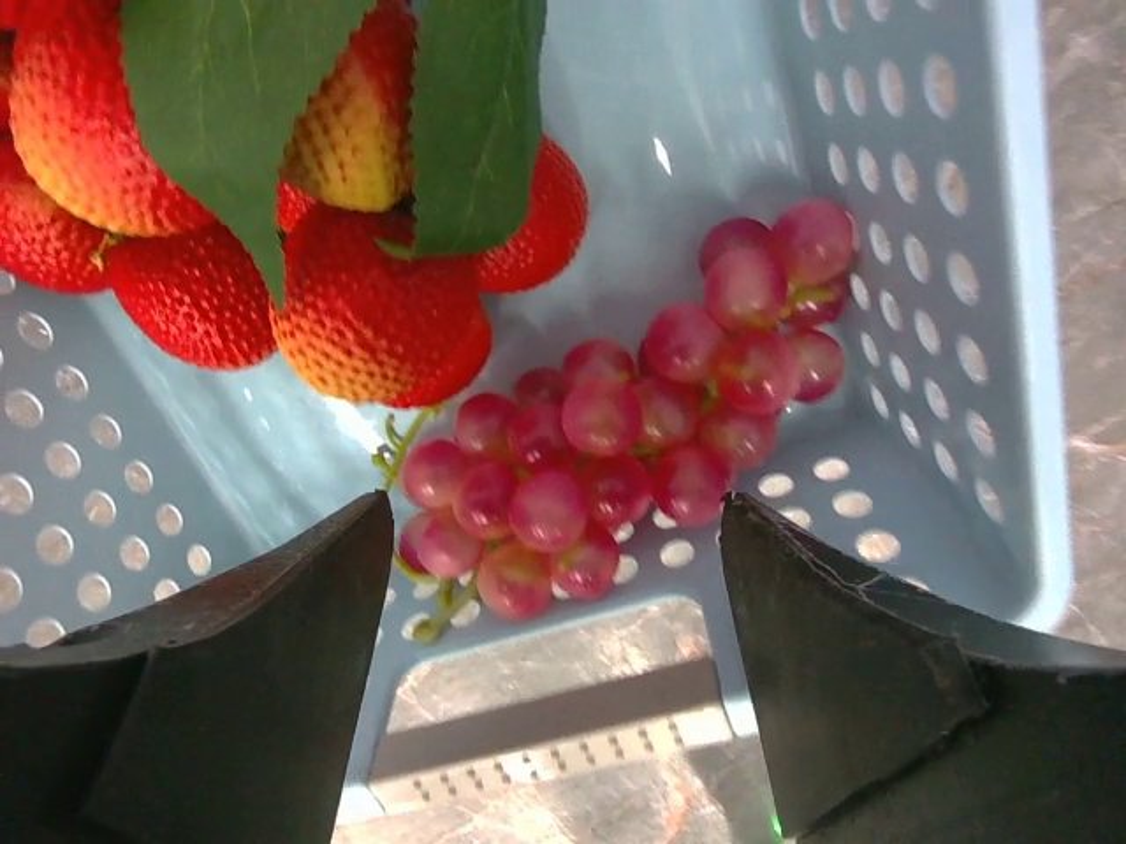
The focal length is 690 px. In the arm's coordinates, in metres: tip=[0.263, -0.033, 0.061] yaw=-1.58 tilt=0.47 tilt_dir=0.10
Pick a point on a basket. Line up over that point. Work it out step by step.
Basket: pixel (150, 470)
Where the gripper would land: (555, 490)
Gap right in the image ≈ -0.118 m
Gap up in the image ≈ -0.016 m (as if seen from straight overhead; perspective puts the point's pixel above the landing spot)
Image right, in the arm's axes = (cos(yaw), sin(yaw)) = (cos(-1.58), sin(-1.58)) = (-0.009, -1.000)
Image up, in the arm's axes = (-sin(yaw), cos(yaw)) = (1.000, -0.009)
Move = gap right * image right + gap up * image up = -0.118 * (-0.009, -1.000) + (-0.016) * (1.000, -0.009) = (-0.015, 0.118) m
New position = tip + move = (0.263, -0.033) + (-0.015, 0.118) = (0.248, 0.085) m
Distance to move = sqrt((-0.015)^2 + 0.118^2) = 0.119 m
Lined up already (within 0.02 m)? 0.119 >= 0.02, so no
